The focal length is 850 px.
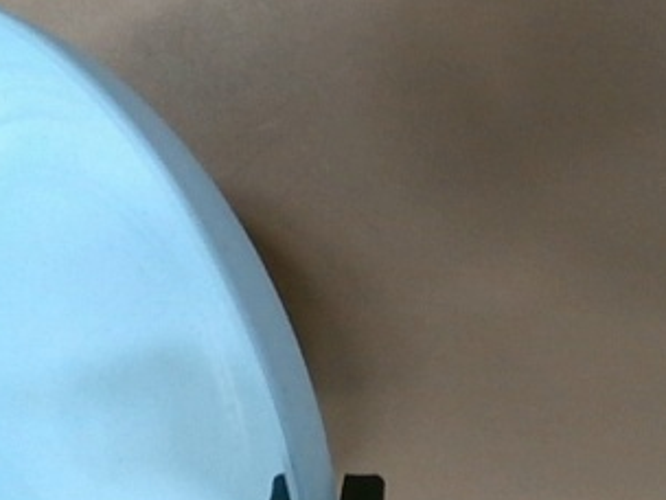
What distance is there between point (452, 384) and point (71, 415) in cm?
23.5

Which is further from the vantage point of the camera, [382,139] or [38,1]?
[38,1]

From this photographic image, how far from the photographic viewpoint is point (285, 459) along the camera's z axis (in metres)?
0.130

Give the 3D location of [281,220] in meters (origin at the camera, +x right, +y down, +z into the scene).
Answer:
(-0.024, -0.014, 0.403)

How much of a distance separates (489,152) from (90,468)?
0.208 m

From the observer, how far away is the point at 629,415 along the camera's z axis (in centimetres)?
38.1

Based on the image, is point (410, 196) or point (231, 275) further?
point (410, 196)

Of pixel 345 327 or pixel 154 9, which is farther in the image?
pixel 345 327

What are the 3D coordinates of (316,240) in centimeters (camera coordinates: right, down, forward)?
(-0.7, -0.5, 40.1)

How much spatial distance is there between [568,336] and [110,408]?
0.234m

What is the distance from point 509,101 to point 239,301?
23.3cm

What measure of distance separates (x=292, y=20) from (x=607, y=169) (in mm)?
146

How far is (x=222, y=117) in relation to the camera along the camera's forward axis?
0.392 m

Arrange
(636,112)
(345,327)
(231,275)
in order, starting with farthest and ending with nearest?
(345,327) → (636,112) → (231,275)

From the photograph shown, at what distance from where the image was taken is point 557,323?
1.228ft

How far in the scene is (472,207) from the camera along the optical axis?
0.365m

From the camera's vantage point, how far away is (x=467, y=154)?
13.94 inches

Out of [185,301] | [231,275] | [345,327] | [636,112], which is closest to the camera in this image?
[231,275]

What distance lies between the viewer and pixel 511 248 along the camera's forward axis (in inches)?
14.43

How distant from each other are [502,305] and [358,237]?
0.073m

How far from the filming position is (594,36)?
1.028ft

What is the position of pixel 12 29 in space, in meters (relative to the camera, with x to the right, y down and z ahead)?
(-0.057, -0.039, 0.152)

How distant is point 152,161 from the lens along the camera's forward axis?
0.134 metres
